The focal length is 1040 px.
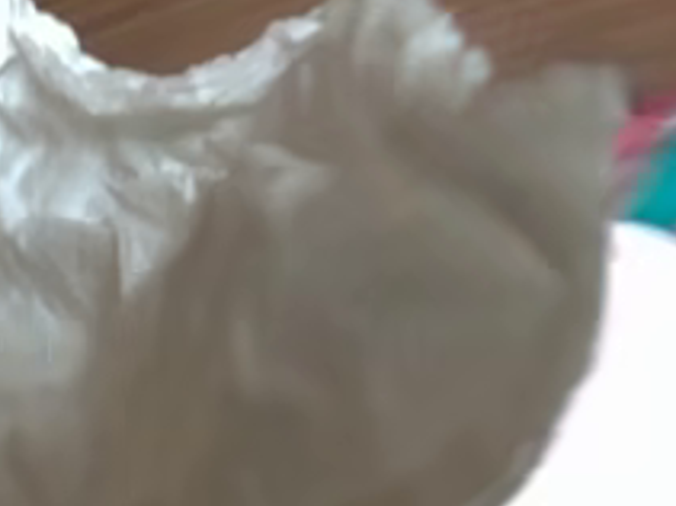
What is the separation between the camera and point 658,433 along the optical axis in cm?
38.1

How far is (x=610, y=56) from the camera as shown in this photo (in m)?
0.416

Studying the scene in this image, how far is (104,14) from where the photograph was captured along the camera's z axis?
1.300ft

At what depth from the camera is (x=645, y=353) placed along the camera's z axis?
385mm

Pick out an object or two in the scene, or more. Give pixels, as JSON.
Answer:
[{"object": "white napkin", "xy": [139, 315]}]
